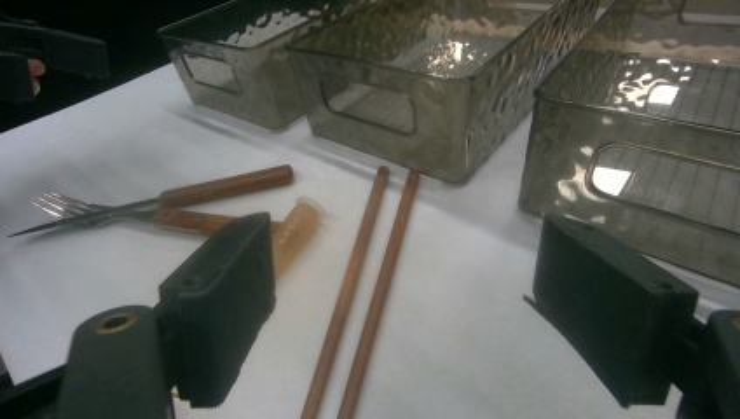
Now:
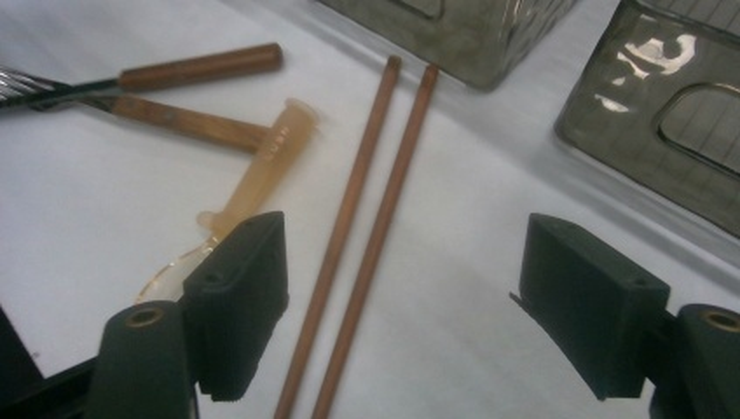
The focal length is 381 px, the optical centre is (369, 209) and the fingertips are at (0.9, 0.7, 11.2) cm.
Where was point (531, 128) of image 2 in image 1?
[500, 208]
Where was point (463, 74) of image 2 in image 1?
[439, 173]
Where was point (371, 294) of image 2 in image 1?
[376, 346]
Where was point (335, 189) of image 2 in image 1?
[340, 266]
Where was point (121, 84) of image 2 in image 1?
[160, 201]
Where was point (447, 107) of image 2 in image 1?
[429, 199]
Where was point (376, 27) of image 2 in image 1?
[367, 149]
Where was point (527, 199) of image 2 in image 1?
[506, 260]
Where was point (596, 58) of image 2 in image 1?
[531, 144]
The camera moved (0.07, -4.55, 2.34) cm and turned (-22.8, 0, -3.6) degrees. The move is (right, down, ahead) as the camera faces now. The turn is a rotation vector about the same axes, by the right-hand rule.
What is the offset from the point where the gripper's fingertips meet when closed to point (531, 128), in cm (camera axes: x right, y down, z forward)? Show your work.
In image 1: (500, 208)
Lens distortion: small
With the camera's turn undone = (500, 208) rotated by (22.8, 0, 3.6) degrees = (515, 57)
Parallax in y = 57 - 128 = -71 px
Pixels from centre = 57 - 209 = -152 px
Depth = (focal length * move down - pixels from centre * move ahead) / parallax = (381 * (-4.55) - (-152) * 2.34) / (-71) = (-1733.55 - (-355.68)) / (-71) = -1377.87 / (-71) = 19.4 cm
Right of the camera = (x - centre x) * depth / focal length = (531 - 369) * 19.4 / 381 = 8.2 cm
Down from the camera = (y - centre y) * depth / focal length = (128 - 209) * 19.4 / 381 = -4.1 cm
Offset = (right, down, depth) - fingertips = (8.2, -4.1, 19.4) - (0.9, 0.7, 11.2) = (7.3, -4.8, 8.2) cm
Between the fingers? no
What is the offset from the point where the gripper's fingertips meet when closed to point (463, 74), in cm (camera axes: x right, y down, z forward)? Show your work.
In image 1: (439, 173)
Lens distortion: small
With the camera's turn undone = (439, 173) rotated by (22.8, 0, 3.6) degrees = (455, 10)
Parallax in y = 10 - 74 = -64 px
Pixels from centre = 10 - 209 = -199 px
Depth = (focal length * move down - pixels from centre * move ahead) / parallax = (381 * (-4.55) - (-199) * 2.34) / (-64) = (-1733.55 - (-465.66)) / (-64) = -1267.89 / (-64) = 19.8 cm
Right of the camera = (x - centre x) * depth / focal length = (463 - 369) * 19.8 / 381 = 4.9 cm
Down from the camera = (y - centre y) * depth / focal length = (74 - 209) * 19.8 / 381 = -7.0 cm
Offset = (right, down, depth) - fingertips = (4.9, -7.0, 19.8) - (0.9, 0.7, 11.2) = (4.0, -7.7, 8.6) cm
Between the fingers? no
